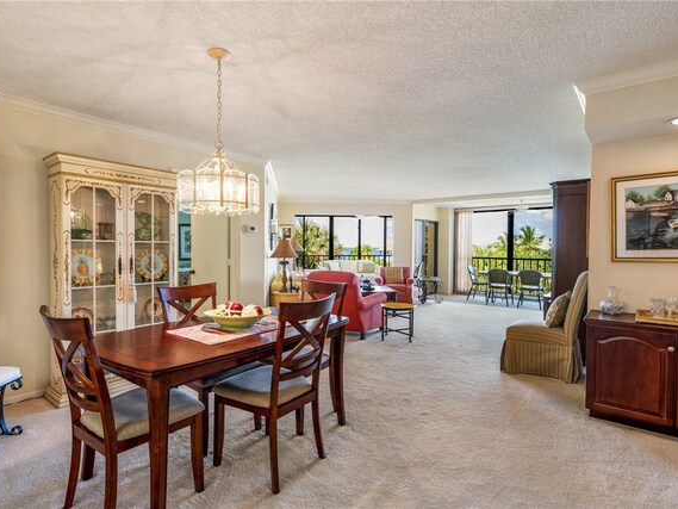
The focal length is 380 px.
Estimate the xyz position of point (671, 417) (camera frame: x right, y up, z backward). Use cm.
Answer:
(217, -107, -253)

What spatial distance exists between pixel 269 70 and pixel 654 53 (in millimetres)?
2311

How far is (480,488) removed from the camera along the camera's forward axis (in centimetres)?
202

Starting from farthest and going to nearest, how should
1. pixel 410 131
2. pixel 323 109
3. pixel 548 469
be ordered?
pixel 410 131
pixel 323 109
pixel 548 469

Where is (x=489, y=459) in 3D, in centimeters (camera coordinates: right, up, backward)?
(90, -123, -229)

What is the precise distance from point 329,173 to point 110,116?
3298 millimetres

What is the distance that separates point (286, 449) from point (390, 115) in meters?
2.73

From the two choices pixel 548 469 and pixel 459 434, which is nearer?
pixel 548 469

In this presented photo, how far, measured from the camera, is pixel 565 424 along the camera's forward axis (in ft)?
8.99

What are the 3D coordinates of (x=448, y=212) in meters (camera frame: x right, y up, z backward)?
(2.93, 1.12, -10.18)

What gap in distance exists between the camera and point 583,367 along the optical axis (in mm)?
3973

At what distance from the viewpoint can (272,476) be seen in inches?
77.2

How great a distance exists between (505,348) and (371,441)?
2.09 m

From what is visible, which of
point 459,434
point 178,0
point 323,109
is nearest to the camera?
point 178,0

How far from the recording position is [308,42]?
2.09 metres

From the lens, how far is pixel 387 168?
18.3 feet

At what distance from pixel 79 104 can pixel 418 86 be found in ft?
8.74

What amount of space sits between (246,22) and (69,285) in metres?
2.46

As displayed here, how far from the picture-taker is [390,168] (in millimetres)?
5589

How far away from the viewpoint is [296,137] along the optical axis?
13.0ft

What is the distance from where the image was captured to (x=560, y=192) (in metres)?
4.43

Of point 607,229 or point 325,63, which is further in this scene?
point 607,229

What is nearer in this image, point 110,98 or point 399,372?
point 110,98
